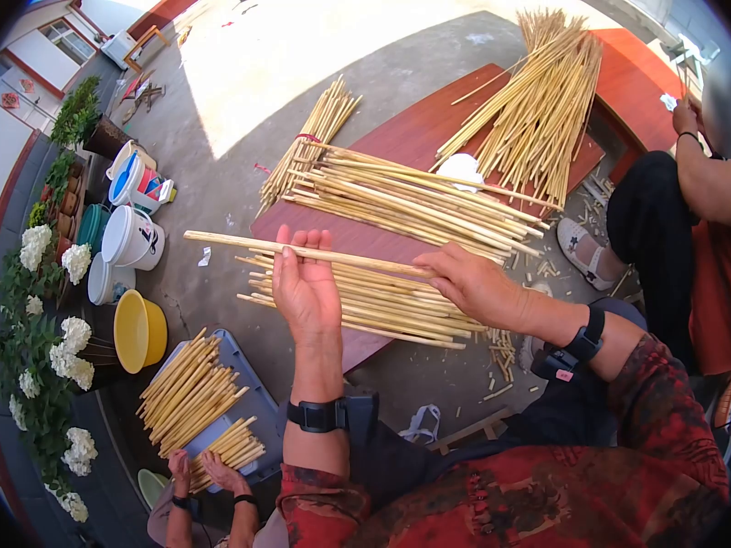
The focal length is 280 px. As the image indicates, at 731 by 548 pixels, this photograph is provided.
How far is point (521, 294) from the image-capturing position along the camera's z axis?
0.888 ft

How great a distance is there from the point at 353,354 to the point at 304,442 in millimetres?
295

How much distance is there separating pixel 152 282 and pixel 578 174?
166.4 centimetres

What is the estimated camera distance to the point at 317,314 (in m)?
0.297

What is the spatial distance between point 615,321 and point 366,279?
447 millimetres

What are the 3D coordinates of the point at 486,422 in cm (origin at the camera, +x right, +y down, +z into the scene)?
(31.4, 38.6, 60.8)

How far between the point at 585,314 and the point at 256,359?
0.925 m

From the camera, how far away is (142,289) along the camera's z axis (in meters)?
1.076

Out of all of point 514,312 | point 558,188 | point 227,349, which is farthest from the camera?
point 227,349

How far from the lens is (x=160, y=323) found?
93.0cm

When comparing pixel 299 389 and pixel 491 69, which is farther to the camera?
pixel 491 69

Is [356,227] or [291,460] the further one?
[356,227]

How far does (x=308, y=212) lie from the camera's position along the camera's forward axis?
26.26 inches

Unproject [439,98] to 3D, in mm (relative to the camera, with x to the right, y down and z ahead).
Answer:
(201, -477, 637)

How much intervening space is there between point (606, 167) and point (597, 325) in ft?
2.750

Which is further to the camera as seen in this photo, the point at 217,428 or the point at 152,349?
the point at 152,349

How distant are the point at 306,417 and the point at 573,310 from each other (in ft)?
1.056

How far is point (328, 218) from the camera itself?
64.3 centimetres

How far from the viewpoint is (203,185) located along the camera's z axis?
3.533ft

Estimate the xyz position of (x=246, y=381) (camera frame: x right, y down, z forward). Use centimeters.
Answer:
(-38.2, 34.3, 79.5)

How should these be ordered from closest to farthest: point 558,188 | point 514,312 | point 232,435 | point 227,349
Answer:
point 514,312, point 558,188, point 232,435, point 227,349

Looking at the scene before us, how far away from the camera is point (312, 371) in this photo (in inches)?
11.38

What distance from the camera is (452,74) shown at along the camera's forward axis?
853 mm
